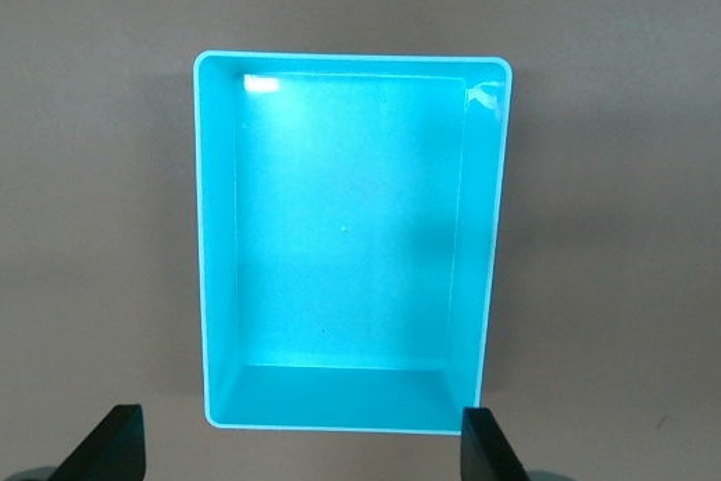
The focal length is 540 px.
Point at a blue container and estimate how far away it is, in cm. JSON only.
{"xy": [349, 171], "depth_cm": 52.3}
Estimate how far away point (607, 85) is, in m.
0.503
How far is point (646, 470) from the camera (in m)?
0.603
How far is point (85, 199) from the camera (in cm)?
53.1
